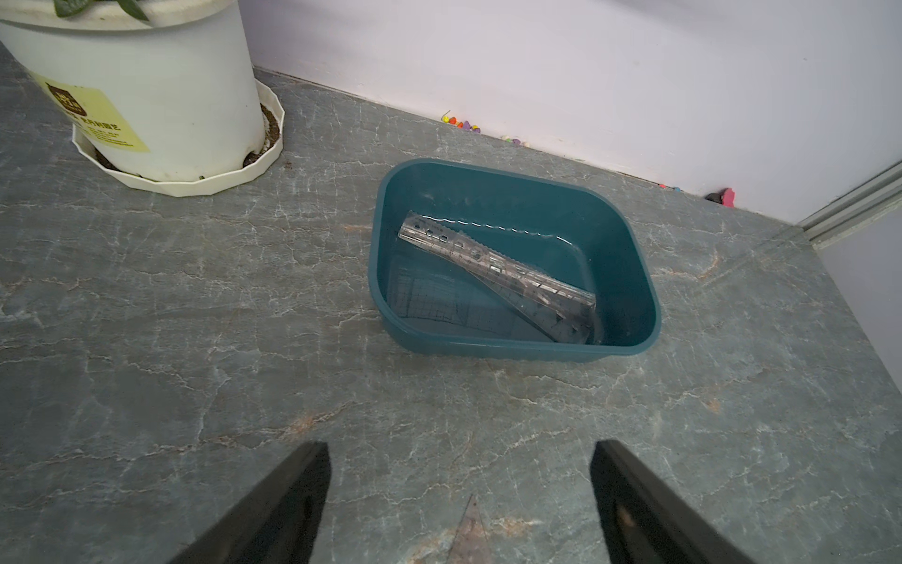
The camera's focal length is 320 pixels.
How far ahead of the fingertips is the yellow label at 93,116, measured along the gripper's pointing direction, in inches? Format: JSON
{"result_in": 7}
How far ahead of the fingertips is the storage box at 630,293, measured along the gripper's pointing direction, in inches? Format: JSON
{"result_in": 8}
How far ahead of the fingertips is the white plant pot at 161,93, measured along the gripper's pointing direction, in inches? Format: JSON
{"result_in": 7}
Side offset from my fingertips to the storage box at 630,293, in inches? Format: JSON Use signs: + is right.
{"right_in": 7}
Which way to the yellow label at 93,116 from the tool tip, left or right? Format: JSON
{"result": "left"}
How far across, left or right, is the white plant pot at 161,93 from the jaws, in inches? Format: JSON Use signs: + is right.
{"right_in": -8}
